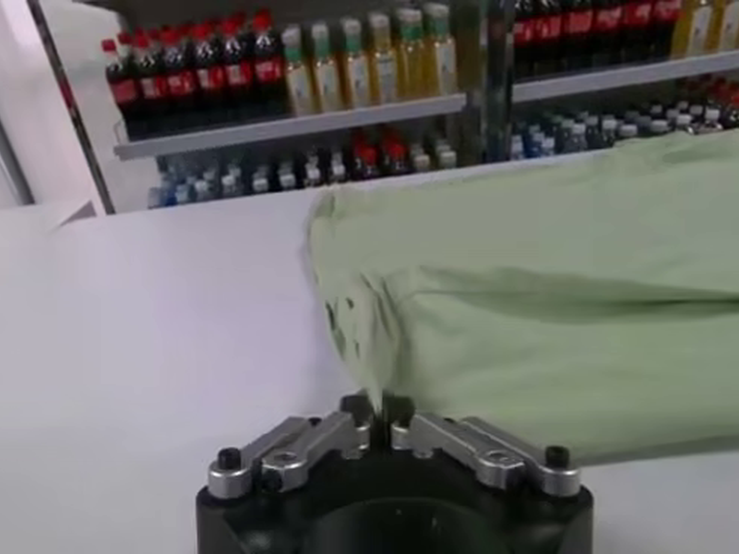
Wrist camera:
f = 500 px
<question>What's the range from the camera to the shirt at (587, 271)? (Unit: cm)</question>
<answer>Around 32.0 centimeters.</answer>
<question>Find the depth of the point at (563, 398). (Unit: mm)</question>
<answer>Around 245 millimeters.</answer>
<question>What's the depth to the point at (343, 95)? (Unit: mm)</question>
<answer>Around 1262 millimeters.</answer>
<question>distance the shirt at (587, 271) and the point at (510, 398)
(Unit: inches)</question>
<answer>Around 4.7 inches.</answer>
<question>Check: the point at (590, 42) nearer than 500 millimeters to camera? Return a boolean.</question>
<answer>False</answer>
